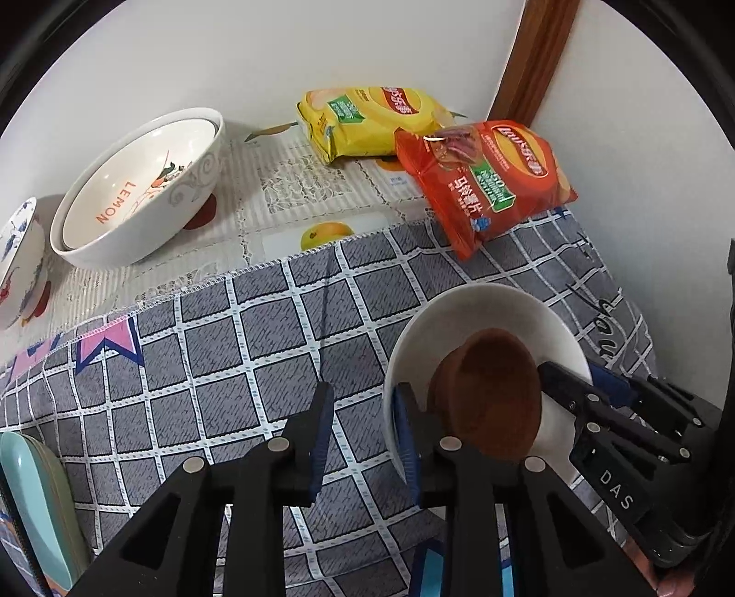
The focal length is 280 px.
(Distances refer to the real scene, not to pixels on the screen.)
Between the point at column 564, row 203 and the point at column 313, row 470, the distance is 328 millimetres.
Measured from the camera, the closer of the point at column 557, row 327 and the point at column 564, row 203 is the point at column 557, row 327.
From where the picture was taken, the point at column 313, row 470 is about 70 millimetres away.
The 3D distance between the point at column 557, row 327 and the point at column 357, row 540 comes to 165 millimetres.
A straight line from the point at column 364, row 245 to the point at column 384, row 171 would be 110 millimetres long.
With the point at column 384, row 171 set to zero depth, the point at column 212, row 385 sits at -96 millimetres.
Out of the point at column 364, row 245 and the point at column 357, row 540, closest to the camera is the point at column 357, row 540.
